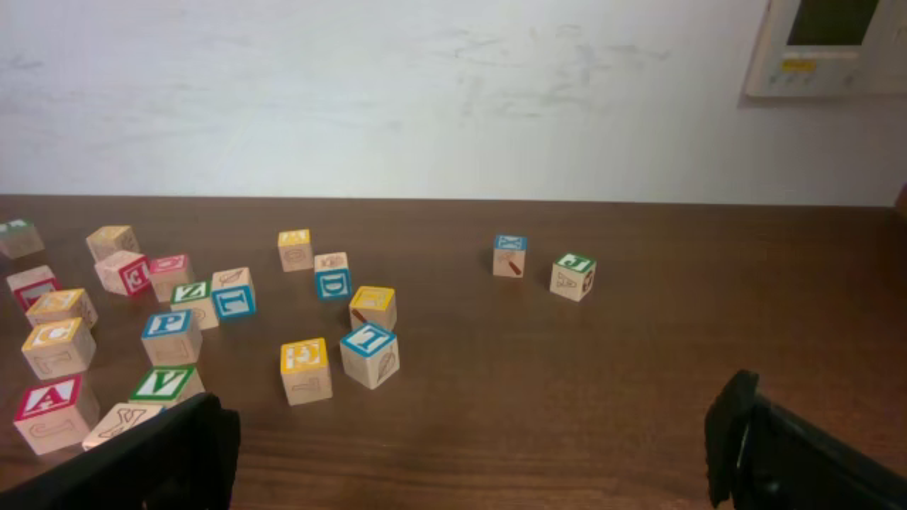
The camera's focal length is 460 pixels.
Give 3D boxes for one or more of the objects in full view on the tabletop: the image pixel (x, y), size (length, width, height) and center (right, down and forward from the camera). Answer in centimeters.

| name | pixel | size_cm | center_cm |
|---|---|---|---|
| wooden alphabet block | [305, 373] | [3.1, 2.9, 3.2] | [-10.3, 8.3, 32.5] |
| wooden alphabet block | [370, 356] | [3.1, 3.0, 3.2] | [-6.1, 7.7, 33.8] |

